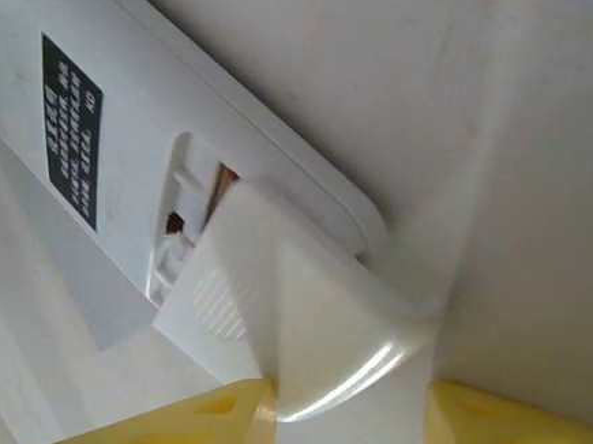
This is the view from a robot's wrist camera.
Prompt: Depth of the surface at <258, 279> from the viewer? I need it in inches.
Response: 3.2 inches

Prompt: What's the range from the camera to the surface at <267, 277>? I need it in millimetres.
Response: 80 millimetres

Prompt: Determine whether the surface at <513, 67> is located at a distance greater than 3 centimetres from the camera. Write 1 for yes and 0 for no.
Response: 1

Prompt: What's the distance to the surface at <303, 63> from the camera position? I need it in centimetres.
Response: 8.0 centimetres

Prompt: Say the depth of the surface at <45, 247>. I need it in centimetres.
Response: 21.1 centimetres

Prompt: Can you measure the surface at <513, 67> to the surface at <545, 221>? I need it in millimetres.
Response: 19 millimetres

